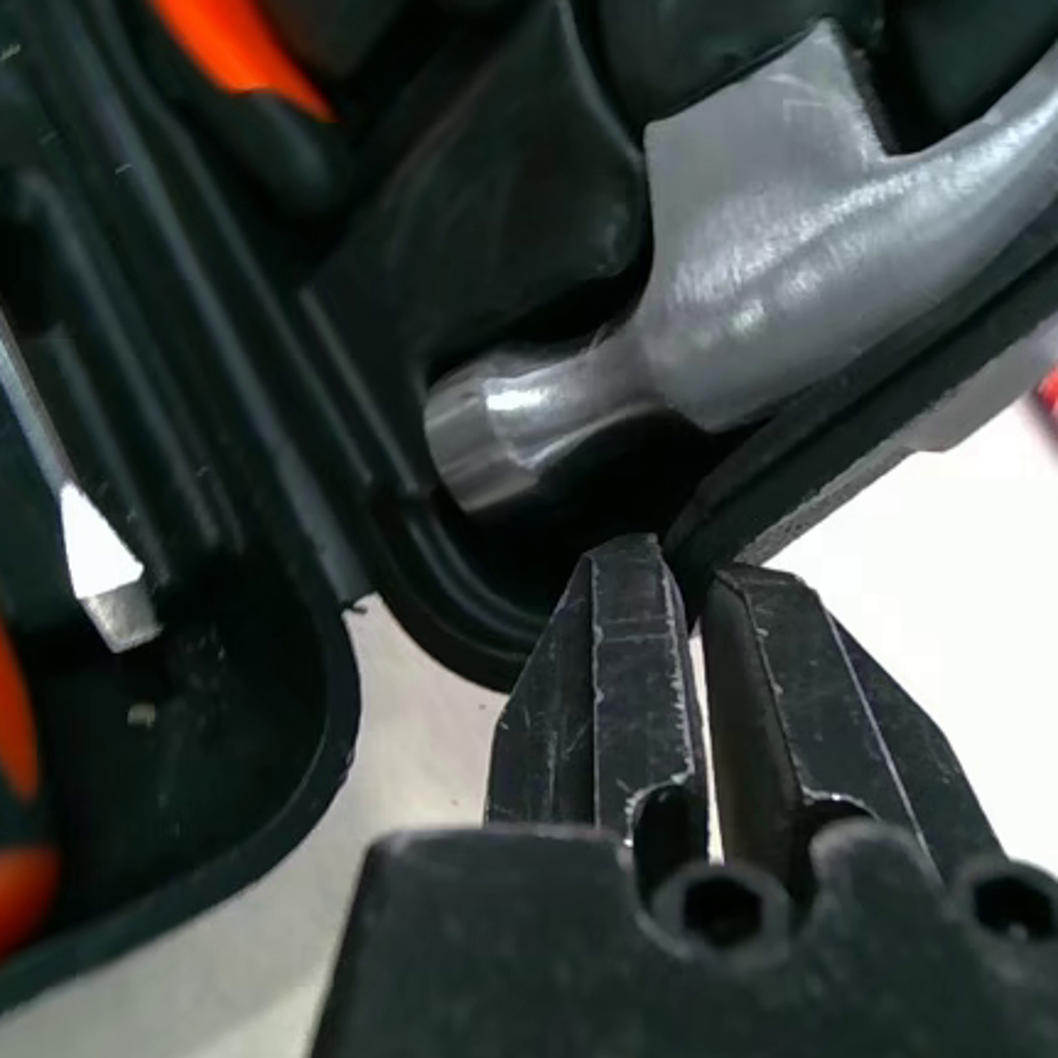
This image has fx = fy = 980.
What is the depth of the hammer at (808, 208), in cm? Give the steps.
True size ≈ 3.3 cm
Edges: (733, 82), (886, 337)
Size in pixels = √((886 - 733)² + (337 - 82)²) = 297 px
Depth = focal length · true size / size in pixels = 980 · 3.3 / 297 = 10.9 cm
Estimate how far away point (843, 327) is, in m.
0.10
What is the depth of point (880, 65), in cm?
10.2
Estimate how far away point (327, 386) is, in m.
0.14
